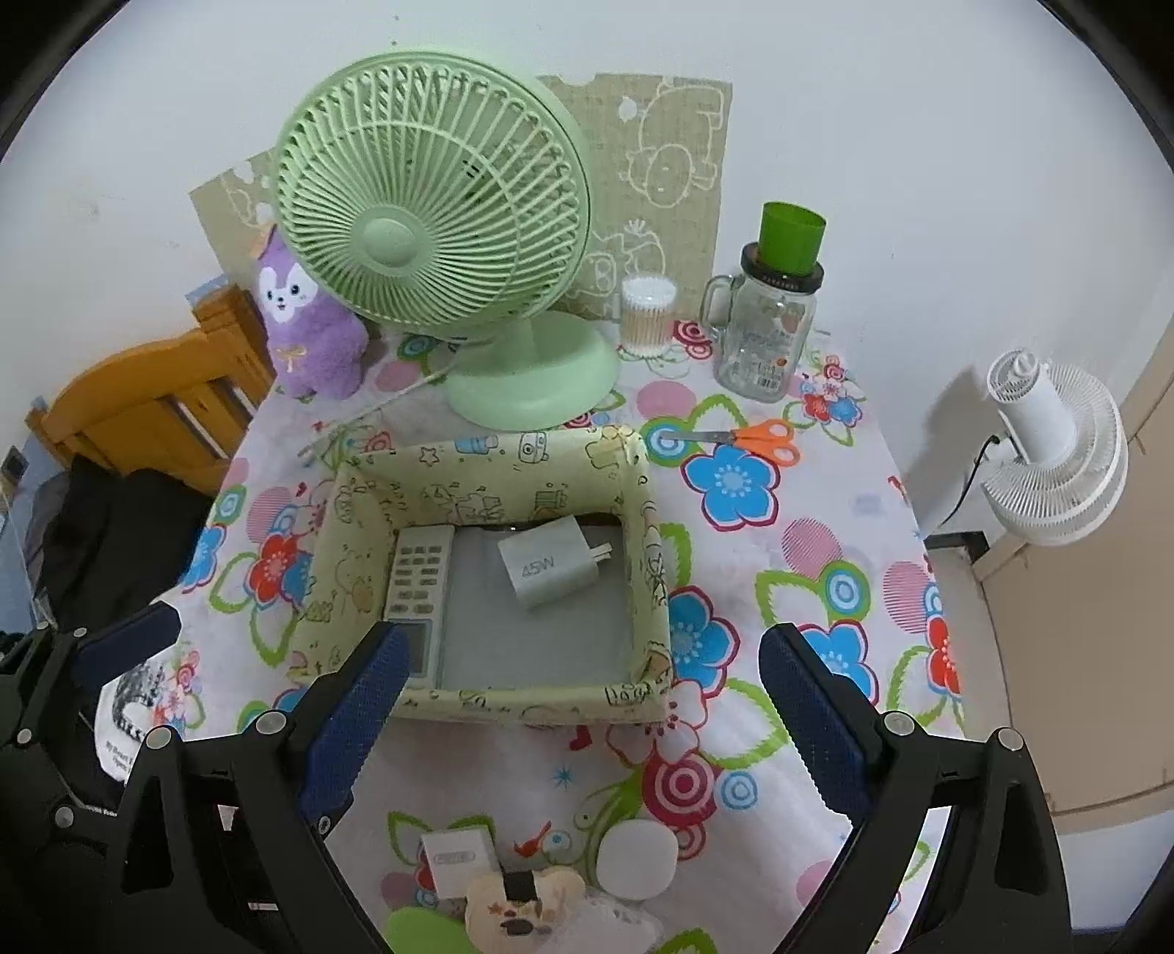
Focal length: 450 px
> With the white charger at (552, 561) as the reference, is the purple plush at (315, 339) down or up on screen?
Up
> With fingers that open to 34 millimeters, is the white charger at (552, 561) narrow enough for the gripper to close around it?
Nope
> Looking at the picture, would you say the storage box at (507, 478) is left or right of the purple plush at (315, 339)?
Right
